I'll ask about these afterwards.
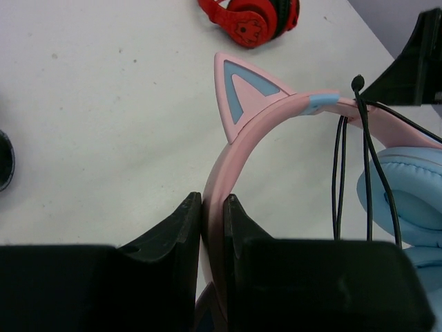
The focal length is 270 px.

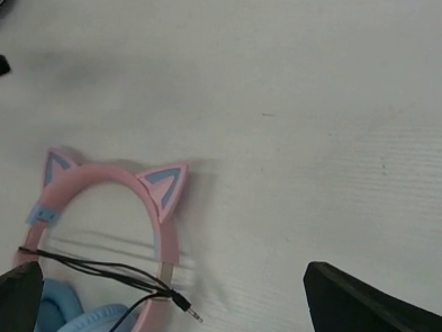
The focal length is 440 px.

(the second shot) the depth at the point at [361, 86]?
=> Roughly 32.7cm.
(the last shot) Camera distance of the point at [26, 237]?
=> It's roughly 43.4cm from the lens.
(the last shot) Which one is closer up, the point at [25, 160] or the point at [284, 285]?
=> Closer: the point at [284, 285]
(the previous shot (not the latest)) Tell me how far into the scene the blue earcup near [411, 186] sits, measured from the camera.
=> The camera is 17.3cm from the blue earcup near [411, 186].
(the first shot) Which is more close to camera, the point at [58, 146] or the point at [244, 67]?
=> The point at [244, 67] is closer to the camera.
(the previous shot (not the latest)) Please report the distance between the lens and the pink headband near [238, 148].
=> It's about 13.3cm away.
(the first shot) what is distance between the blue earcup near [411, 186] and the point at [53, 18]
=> It comes to 48.4cm.
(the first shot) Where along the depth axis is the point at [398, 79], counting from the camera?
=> Somewhere near 31.4cm.
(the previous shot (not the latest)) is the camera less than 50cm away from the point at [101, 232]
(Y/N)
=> Y
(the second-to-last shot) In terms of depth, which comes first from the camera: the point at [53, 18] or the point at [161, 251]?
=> The nearer one is the point at [161, 251].
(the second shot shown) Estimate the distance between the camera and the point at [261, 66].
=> The camera is 36.3cm from the point at [261, 66].
